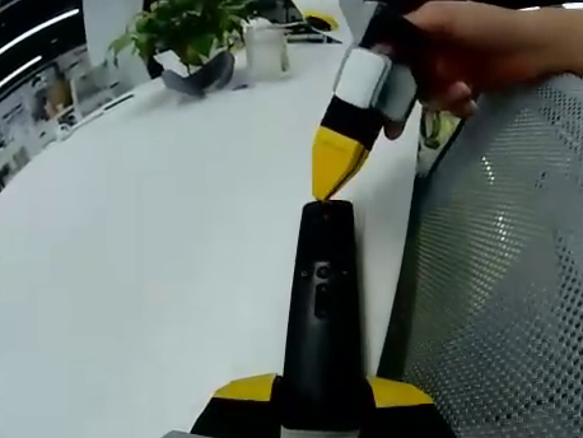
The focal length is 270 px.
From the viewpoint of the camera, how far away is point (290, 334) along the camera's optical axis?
0.389 ft

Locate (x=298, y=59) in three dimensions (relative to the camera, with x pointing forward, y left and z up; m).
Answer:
(0.808, -0.008, 0.548)

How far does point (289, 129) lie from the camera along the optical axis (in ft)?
1.12

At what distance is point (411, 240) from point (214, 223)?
6.37 inches

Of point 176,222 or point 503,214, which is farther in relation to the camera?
point 176,222

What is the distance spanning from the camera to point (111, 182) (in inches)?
11.95

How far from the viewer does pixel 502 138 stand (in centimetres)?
13.6

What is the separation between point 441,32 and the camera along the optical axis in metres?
0.11

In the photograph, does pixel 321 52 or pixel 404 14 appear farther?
pixel 321 52

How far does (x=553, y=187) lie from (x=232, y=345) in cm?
19.6

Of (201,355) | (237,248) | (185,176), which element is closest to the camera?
(201,355)

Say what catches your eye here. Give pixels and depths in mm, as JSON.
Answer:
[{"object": "black remote", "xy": [322, 322], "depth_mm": 114}, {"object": "potted plant", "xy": [187, 29], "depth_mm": 472}]

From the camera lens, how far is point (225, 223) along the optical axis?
8.55 inches

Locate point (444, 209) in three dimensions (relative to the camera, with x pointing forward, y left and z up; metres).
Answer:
(0.178, -0.114, 0.009)

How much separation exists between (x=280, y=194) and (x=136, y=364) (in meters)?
0.18

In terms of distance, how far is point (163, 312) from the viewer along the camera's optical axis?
0.524 feet

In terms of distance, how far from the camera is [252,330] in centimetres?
14.7

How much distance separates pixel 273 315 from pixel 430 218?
0.14 meters
